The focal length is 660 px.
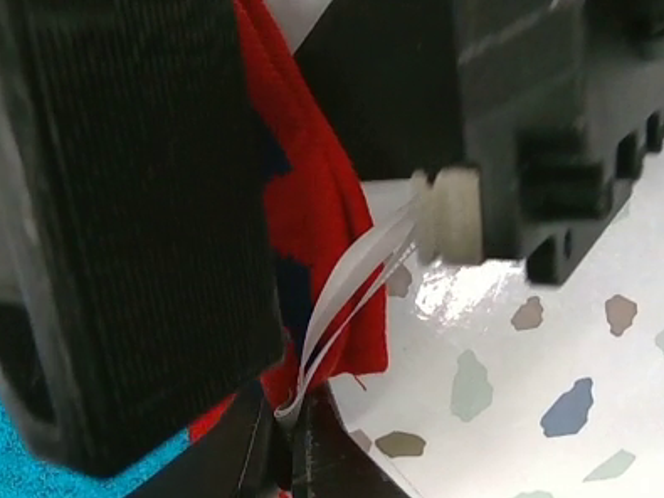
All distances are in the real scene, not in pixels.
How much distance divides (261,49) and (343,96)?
0.071ft

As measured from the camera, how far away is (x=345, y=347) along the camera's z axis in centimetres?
13.9

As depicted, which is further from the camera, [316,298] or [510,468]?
[510,468]

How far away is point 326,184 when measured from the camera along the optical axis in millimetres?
142

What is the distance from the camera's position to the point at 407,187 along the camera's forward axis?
17.3cm

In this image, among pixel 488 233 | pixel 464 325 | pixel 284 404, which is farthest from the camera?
pixel 464 325

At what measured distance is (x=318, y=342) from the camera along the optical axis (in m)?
0.130

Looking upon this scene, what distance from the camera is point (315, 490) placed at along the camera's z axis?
81mm

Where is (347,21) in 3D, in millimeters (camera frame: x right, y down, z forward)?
(3, -51, 149)

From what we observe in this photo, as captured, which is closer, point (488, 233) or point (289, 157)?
point (488, 233)

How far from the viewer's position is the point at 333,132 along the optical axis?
159 mm

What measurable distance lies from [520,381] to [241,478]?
0.115 meters

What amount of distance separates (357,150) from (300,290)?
3.8 cm

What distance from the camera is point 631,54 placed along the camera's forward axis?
70 mm

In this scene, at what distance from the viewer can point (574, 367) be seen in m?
0.179

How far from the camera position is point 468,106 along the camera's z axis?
0.059 m

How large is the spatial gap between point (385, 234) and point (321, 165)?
0.029m

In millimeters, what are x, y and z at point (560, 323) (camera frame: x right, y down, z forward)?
(62, 20, 177)

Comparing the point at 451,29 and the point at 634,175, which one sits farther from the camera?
the point at 451,29

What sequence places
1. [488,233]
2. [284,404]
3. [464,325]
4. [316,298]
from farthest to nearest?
1. [464,325]
2. [316,298]
3. [284,404]
4. [488,233]

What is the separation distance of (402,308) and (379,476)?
0.095m

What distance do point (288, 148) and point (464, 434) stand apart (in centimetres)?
9.5

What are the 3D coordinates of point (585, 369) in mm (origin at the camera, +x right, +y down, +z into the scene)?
(70, 33, 179)
